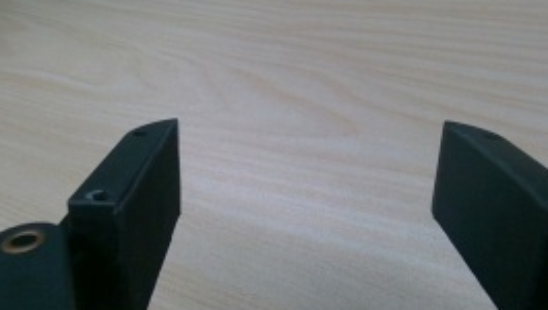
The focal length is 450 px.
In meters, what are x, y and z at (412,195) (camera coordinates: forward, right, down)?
(0.156, 0.047, 0.013)

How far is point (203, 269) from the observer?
15.0 cm

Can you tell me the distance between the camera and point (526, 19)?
202mm

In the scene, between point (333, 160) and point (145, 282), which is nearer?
point (145, 282)

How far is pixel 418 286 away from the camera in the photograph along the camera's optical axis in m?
0.137

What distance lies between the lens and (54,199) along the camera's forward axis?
177 mm

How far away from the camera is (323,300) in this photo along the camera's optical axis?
0.455 ft

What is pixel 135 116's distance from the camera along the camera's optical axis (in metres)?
0.200

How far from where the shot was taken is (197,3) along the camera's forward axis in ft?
0.825

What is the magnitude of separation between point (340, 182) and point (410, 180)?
2.4 centimetres

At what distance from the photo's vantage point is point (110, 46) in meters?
0.238

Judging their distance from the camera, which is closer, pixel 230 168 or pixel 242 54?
pixel 230 168

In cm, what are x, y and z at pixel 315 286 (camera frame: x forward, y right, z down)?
(14.2, 1.3, 4.0)

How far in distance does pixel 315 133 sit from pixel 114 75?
0.359ft

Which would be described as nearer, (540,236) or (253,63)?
(540,236)

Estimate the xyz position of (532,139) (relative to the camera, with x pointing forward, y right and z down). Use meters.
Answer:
(0.163, 0.093, -0.006)

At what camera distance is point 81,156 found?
0.190 m

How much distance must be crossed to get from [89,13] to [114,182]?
0.226 m

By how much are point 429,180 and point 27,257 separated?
130 mm

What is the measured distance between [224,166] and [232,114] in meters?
0.027

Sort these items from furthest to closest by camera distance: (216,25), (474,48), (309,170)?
(216,25) > (474,48) > (309,170)

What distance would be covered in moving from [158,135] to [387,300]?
8.6cm

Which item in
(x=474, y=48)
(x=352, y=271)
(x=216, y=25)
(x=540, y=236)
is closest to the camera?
(x=540, y=236)
